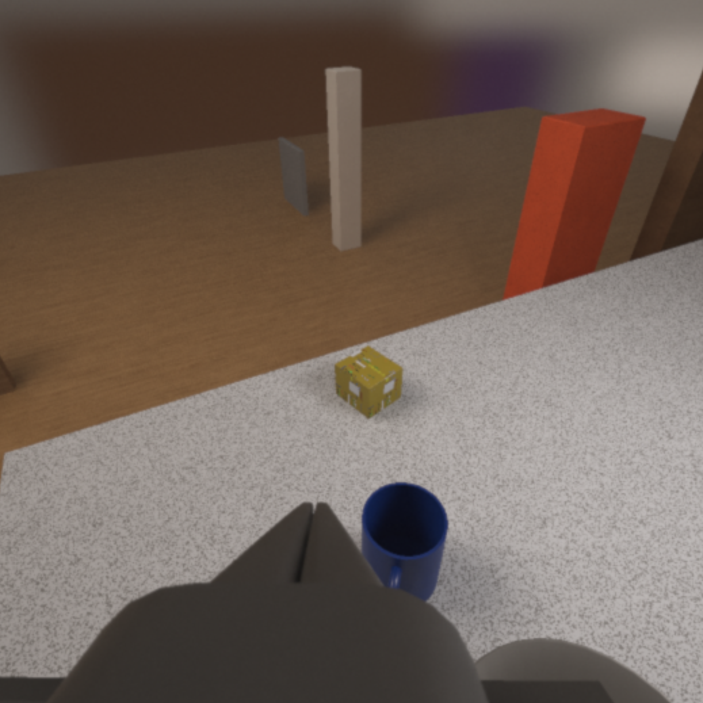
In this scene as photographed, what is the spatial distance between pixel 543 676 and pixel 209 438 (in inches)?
18.67

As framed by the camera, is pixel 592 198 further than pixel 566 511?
Yes

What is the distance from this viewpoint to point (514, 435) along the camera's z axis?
2.156 ft

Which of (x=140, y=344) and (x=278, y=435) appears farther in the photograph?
(x=140, y=344)

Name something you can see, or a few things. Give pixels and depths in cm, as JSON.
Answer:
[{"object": "box", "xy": [369, 381], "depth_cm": 65.9}, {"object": "mug", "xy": [405, 533], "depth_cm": 53.0}]

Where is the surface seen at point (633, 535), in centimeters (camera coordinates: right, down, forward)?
(32.2, 21.0, 53.6)

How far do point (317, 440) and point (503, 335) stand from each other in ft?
1.338

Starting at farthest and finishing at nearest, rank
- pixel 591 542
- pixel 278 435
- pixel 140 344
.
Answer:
1. pixel 140 344
2. pixel 278 435
3. pixel 591 542

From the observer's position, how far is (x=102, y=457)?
634mm

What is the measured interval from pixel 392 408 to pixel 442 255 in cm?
192.0

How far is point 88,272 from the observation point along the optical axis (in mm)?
2373

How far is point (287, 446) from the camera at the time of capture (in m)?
0.646

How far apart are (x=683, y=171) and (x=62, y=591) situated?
6.247 ft

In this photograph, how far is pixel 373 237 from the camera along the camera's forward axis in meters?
2.667

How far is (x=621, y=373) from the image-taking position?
760 mm

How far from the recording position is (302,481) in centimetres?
59.9

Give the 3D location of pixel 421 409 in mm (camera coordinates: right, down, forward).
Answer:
(106, 87, 699)

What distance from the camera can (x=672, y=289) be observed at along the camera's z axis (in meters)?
0.968
